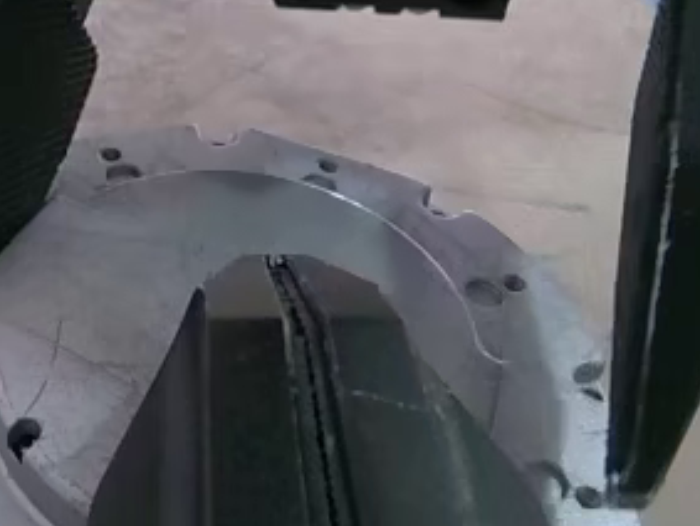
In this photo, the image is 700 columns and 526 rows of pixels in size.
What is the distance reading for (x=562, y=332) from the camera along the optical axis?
12.5 cm

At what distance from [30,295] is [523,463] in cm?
5.8

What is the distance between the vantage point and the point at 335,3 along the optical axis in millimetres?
143

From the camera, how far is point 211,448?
0.064 m

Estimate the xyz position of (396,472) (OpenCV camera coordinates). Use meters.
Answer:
(0.003, 0.013, 0.063)

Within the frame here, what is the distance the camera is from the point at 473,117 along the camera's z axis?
22.8 cm

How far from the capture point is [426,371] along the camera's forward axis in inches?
3.15

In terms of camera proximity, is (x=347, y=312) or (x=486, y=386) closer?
(x=347, y=312)

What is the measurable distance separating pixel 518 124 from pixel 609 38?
5.8 centimetres

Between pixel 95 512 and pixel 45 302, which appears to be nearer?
pixel 95 512

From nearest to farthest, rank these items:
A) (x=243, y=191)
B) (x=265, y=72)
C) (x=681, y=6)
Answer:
(x=681, y=6)
(x=243, y=191)
(x=265, y=72)

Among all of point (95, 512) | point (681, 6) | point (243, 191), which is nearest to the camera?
point (95, 512)

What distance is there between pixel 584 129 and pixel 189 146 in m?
0.124

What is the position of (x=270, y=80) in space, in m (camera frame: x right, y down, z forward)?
(-0.018, -0.041, 0.219)

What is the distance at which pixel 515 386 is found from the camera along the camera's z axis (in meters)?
0.117

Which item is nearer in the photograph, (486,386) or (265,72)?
(486,386)

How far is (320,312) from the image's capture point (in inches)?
3.31

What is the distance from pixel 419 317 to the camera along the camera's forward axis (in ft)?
0.399

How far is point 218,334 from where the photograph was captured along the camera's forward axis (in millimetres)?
78

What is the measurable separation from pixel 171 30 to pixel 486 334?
0.132m

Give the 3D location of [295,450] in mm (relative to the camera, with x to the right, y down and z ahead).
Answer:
(-4, 12, 64)

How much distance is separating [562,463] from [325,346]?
0.144 feet
